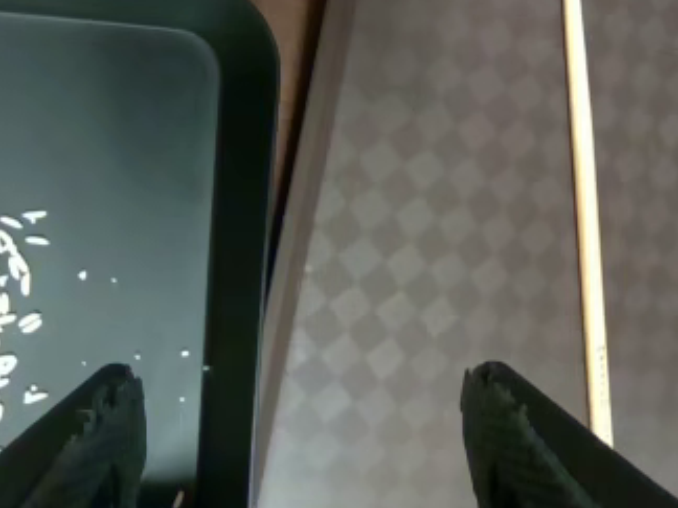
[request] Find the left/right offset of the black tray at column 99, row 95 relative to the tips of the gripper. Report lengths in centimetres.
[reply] Left 6.2 cm
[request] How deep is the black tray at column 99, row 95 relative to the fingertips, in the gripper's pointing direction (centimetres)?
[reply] 13.0 cm
